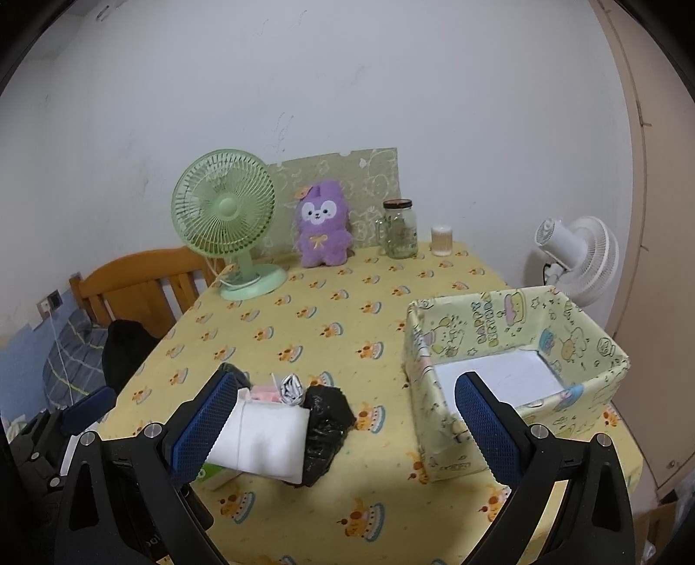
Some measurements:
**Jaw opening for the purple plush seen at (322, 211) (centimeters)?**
approx. 12 centimeters

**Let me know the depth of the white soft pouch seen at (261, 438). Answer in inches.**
approx. 8 inches

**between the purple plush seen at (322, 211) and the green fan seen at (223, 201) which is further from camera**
the purple plush

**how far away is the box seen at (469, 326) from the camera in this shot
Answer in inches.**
approx. 11 inches

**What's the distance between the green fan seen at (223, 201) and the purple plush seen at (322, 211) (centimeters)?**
approx. 27 centimeters

